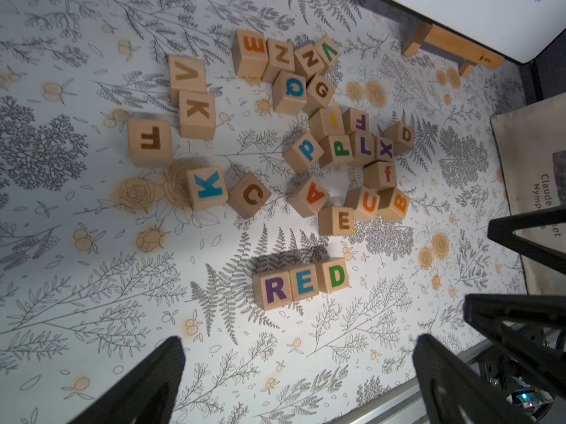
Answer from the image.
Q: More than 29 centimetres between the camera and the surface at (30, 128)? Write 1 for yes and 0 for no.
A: 0
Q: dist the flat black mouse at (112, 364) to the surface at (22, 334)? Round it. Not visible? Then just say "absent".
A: absent
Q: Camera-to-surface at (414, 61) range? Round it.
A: 39 centimetres.
